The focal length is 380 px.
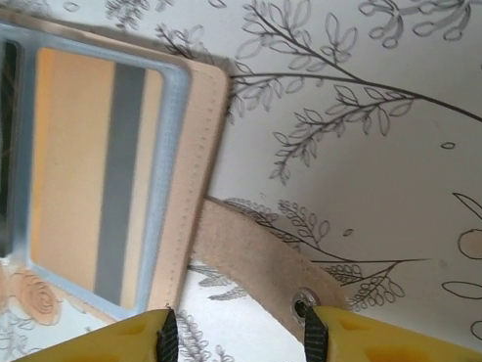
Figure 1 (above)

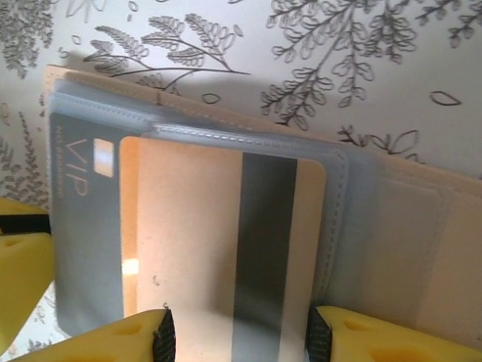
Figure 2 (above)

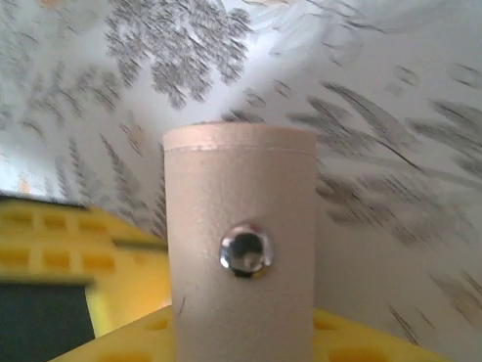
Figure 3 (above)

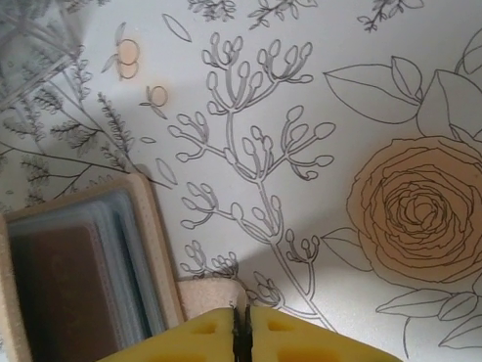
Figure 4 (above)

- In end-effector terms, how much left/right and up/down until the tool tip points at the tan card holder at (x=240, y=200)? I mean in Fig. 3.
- 0.1 cm to the left and 4.9 cm up
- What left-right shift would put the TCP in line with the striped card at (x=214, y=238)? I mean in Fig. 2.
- 0.7 cm to the left
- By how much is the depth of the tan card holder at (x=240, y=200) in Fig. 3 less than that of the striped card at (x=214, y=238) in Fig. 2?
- 4.6 cm
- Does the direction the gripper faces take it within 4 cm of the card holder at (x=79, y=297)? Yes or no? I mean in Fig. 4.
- No
